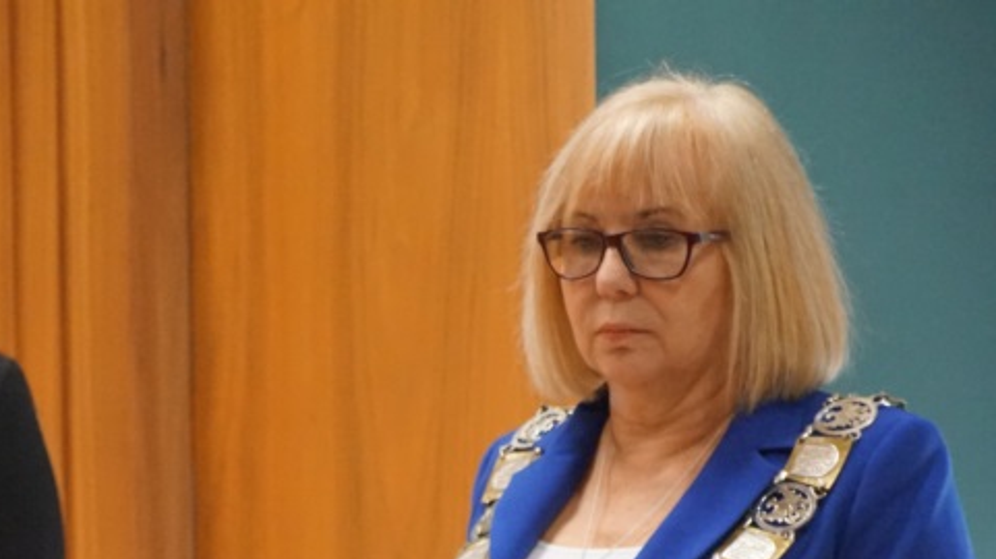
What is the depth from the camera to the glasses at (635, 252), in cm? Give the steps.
Edge pixels: (534, 239), (724, 239)
Actual size parallel to the image plane ≈ 14.7 cm
Size in the image = 724 − 534 = 190 px
Focal length ≈ 7760 px
Depth = focal length × actual size ÷ size in the image = 7760 × 14.7 ÷ 190 = 600.4 cm
